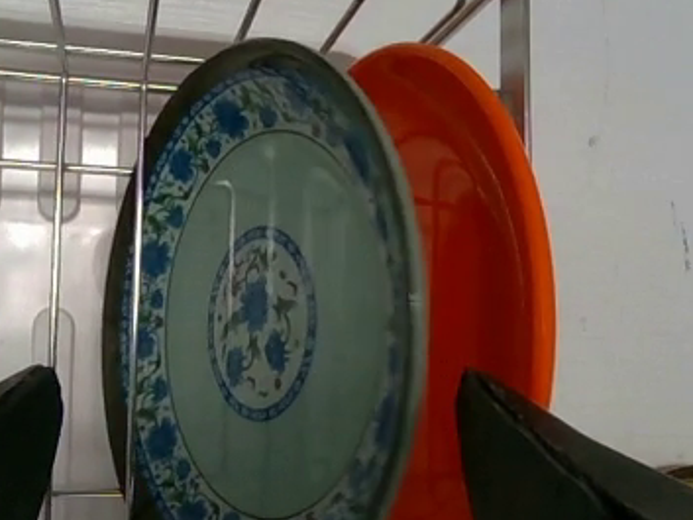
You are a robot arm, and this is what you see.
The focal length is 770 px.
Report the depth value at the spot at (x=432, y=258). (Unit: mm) 179 mm
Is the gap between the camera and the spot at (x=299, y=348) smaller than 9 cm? nope
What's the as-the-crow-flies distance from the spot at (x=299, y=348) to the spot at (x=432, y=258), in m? 0.043 m
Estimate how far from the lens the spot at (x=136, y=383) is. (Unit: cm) 24.7 cm
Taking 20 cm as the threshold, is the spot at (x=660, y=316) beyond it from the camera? yep
